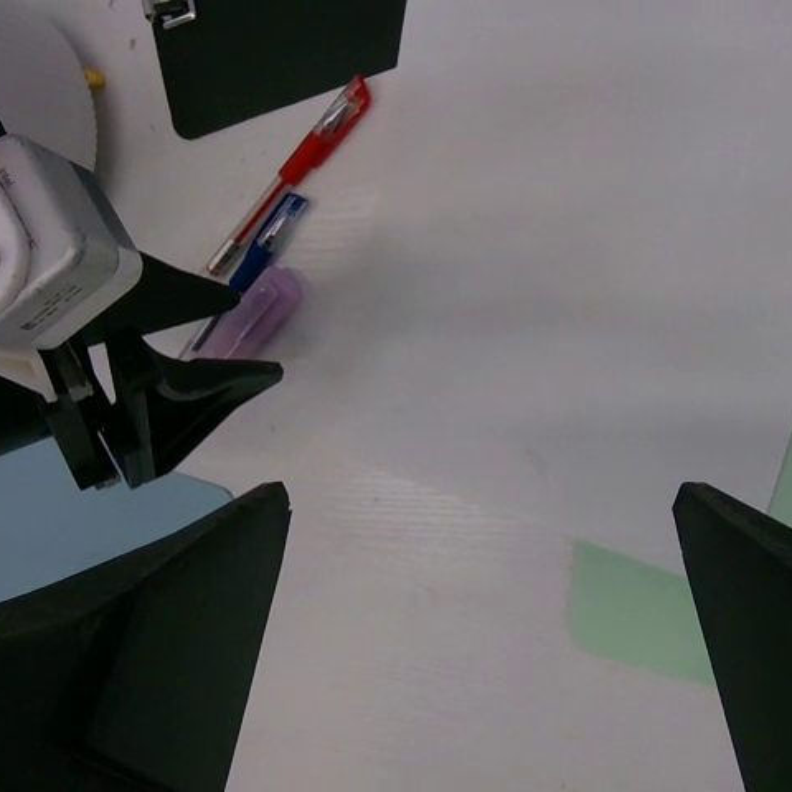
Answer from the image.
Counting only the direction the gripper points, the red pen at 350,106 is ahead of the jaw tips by 243 mm.
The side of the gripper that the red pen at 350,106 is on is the left.
